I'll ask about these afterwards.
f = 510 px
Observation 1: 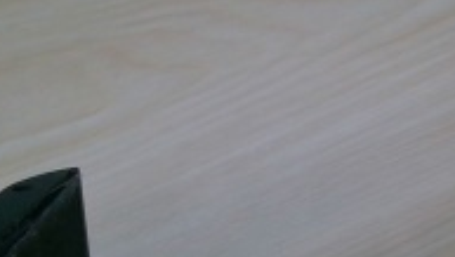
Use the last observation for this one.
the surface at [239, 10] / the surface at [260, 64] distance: 1.0 inches
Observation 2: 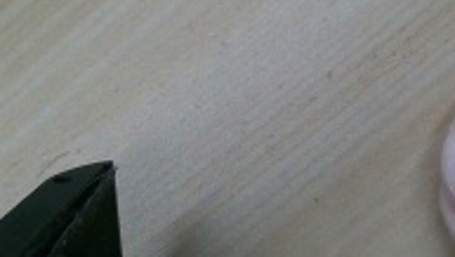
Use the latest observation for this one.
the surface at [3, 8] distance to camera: 5.6 inches
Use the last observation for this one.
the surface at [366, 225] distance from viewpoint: 4.2 inches
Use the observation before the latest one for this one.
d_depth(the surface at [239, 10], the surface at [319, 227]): 1.8 inches
